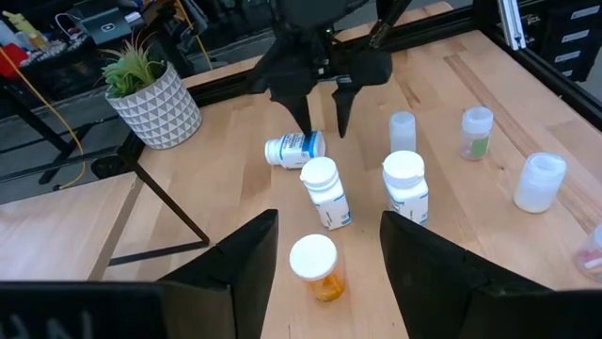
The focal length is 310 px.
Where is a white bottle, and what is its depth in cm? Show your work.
Pixel: (406, 186)
Edges: (387, 192), (427, 185)
Size in the image = sqrt((427 - 387)**2 + (192 - 185)**2) = 41 px
Actual size ~ 4.0 cm
Depth = focal length * actual size / size in the image = 310 * 4.0 / 41 = 30.2 cm
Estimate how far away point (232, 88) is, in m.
0.688
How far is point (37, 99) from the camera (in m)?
2.318
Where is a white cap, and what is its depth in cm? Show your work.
Pixel: (312, 258)
Edges: (290, 257), (337, 257)
Size in the image = 337 - 290 = 47 px
Actual size ~ 4.5 cm
Depth = focal length * actual size / size in the image = 310 * 4.5 / 47 = 29.7 cm
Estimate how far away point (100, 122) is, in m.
2.784
